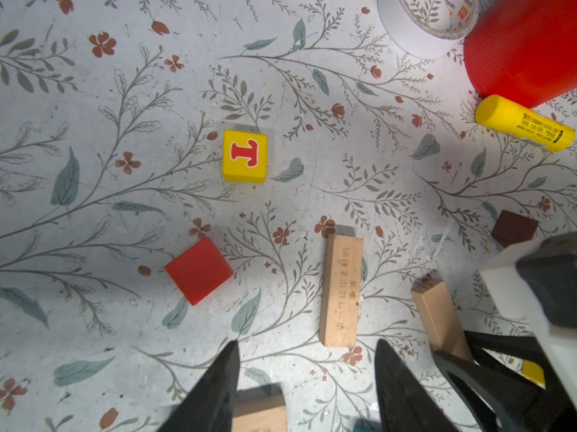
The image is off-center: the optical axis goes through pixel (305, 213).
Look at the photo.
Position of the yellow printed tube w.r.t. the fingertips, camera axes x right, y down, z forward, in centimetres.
(18.0, -13.8, 12.9)
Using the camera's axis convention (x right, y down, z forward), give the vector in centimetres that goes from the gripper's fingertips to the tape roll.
(14.0, -23.2, 15.2)
